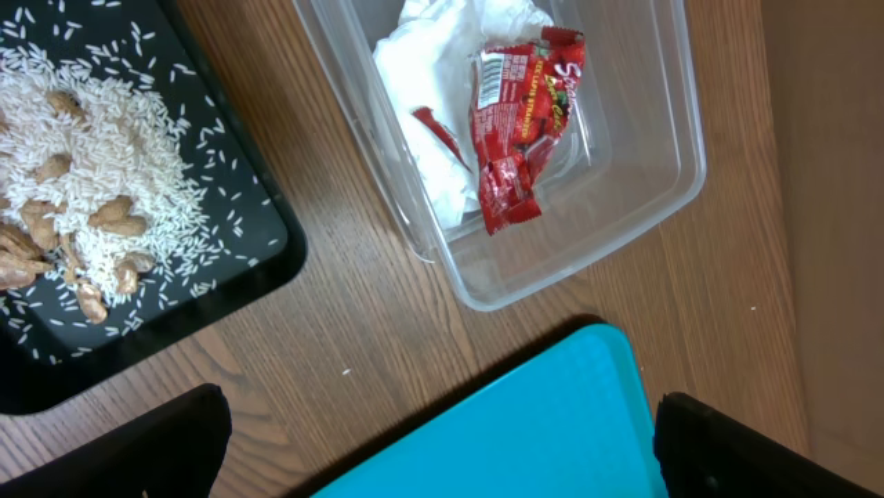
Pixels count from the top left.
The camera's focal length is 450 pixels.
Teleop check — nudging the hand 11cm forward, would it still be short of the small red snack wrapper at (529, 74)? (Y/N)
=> Y
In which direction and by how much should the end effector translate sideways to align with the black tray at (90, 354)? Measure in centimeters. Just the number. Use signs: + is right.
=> -21.9
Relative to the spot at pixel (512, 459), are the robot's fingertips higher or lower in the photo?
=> higher
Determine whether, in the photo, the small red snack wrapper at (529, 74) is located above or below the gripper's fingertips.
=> above
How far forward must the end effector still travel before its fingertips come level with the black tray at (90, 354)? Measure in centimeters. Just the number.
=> 14.7
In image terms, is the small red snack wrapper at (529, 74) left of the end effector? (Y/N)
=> N
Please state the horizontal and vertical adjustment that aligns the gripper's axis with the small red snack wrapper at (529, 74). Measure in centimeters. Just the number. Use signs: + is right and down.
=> 5.1, -4.9
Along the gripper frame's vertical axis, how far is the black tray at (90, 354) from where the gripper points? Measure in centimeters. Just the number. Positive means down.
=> 10.7
